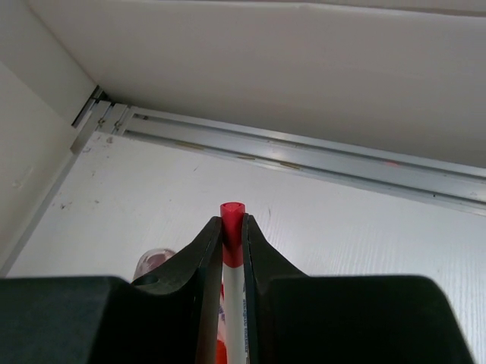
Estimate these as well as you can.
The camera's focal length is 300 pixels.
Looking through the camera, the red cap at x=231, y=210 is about one hundred thirty-four millimetres away.
